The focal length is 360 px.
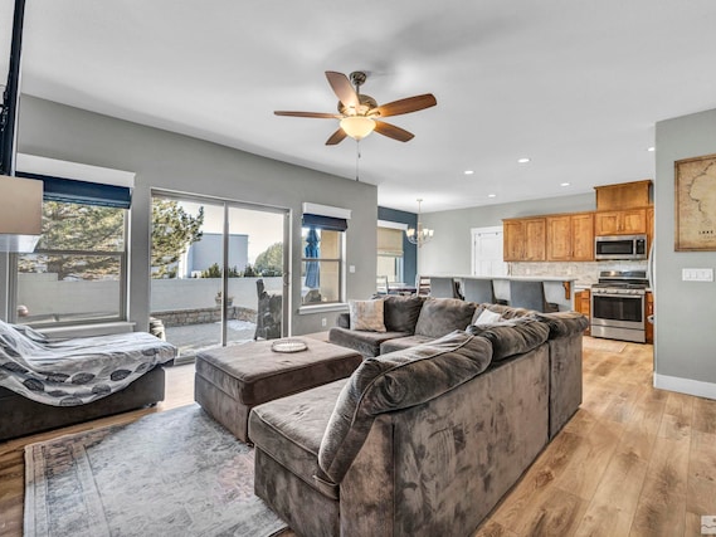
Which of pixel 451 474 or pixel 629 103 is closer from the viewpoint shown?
pixel 451 474

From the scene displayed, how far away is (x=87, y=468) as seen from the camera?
7.05 feet

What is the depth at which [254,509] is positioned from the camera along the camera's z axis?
5.75 feet

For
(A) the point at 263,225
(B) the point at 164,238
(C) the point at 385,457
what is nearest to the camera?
(C) the point at 385,457

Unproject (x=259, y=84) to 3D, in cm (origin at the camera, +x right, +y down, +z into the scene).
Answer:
(-80, -151, 297)

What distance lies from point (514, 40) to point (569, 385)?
8.01 ft

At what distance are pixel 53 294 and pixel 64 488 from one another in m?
2.23

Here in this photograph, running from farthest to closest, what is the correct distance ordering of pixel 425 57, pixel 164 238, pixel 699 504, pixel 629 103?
pixel 164 238
pixel 629 103
pixel 425 57
pixel 699 504

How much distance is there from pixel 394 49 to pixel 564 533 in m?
2.88

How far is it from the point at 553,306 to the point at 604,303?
2400 millimetres

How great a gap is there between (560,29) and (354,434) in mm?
2583

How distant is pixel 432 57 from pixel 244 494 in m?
2.93

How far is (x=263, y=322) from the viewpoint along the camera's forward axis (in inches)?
198

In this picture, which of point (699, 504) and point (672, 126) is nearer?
point (699, 504)

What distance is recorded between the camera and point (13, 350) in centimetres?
253

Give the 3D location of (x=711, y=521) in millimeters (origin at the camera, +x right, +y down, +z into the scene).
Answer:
(1650, 1178, 1583)

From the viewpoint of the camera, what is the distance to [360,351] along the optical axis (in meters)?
3.77

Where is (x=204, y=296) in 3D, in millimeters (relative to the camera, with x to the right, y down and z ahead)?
(-1880, 341, 4511)

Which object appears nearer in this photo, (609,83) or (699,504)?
(699,504)

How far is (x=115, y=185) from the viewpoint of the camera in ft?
12.0

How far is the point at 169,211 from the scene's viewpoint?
13.9 ft

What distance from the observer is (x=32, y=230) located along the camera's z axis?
91 centimetres

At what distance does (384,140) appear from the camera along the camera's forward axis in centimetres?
417
